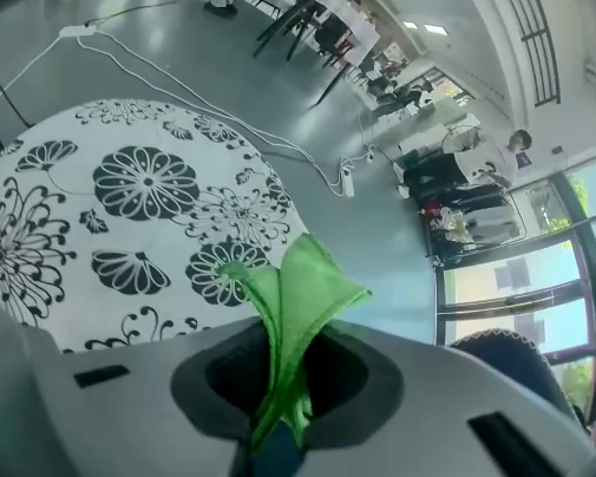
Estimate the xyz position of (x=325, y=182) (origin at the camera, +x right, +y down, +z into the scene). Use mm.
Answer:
(164, -334, 1025)

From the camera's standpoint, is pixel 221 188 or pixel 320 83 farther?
pixel 320 83

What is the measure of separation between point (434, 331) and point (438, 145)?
3050mm

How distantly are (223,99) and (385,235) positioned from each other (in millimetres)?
1494

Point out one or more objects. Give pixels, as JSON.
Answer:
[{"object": "cloth", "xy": [294, 283]}, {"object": "seat", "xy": [116, 201]}]

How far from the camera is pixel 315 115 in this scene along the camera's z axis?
1195 mm

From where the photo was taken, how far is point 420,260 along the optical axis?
2.06 metres

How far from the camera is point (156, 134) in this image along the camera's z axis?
5.52 inches

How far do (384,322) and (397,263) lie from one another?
1.874ft

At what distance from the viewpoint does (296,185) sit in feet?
2.85

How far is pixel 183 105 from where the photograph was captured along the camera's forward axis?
552mm

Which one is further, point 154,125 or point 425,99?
point 425,99

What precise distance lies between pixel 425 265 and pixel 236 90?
2796 millimetres

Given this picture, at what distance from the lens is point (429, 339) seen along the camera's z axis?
1.89 m

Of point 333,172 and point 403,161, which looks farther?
point 403,161

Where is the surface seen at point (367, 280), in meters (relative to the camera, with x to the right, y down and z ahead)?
(0.461, 0.280, 1.132)

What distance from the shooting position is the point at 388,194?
1.73 meters

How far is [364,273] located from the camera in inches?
44.03
